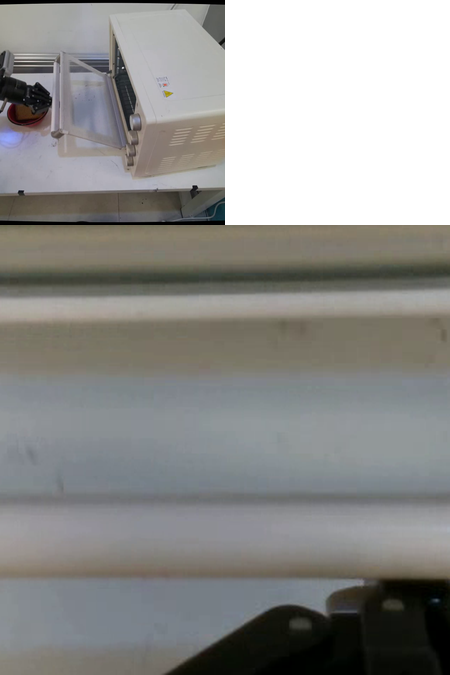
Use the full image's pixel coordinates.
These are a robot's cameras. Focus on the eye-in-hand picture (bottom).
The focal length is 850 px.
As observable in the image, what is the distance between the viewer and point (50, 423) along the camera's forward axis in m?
0.403

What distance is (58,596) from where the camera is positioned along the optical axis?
35.3 cm

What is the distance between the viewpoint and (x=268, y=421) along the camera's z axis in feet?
1.282

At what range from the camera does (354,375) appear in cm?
40.2

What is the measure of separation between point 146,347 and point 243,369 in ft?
0.171

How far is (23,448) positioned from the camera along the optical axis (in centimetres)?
39.5

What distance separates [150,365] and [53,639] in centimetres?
14.3

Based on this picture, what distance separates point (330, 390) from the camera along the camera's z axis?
398 millimetres

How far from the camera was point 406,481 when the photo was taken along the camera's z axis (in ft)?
1.191

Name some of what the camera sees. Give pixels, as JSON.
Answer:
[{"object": "handle bar", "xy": [216, 537]}]

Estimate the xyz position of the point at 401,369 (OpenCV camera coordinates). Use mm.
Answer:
(83, -38, 400)

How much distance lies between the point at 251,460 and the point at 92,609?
9.4cm

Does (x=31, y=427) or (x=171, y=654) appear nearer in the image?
(x=171, y=654)

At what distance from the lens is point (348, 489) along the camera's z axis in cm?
36.3

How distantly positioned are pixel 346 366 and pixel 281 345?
0.035 m

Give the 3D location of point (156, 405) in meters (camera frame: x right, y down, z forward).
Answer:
(-0.033, -0.021, 0.403)

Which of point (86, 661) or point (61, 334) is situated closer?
point (86, 661)

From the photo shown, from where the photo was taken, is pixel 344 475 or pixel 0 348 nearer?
pixel 344 475
